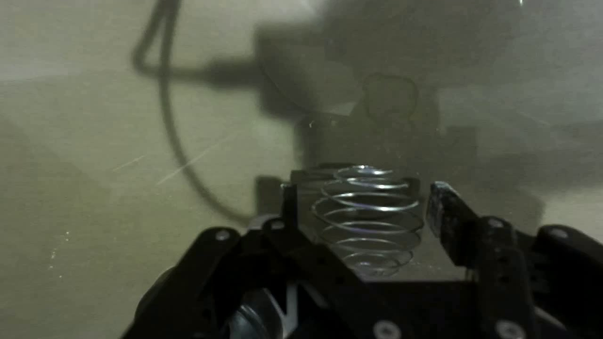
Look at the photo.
How far is it from the silver blending ball at pixel (369, 229) over to the point at (516, 270)?
A) 6.7 inches B) 4.0 inches
=> B
How far is it from the point at (109, 167) over to the point at (422, 41)?
A) 11.4 inches B) 7.4 inches
=> B
How far is it from the point at (348, 119) over to the point at (272, 60)?
A) 3.0 inches B) 1.9 inches
=> B
How far is it from the point at (206, 26) over to the point at (40, 69)?
A) 7.1 inches B) 1.3 inches C) 4.1 inches D) 2.3 inches
=> C
Camera-to-silver blending ball at pixel (369, 229) range?
A) 4.0 inches B) 7.6 inches
=> B
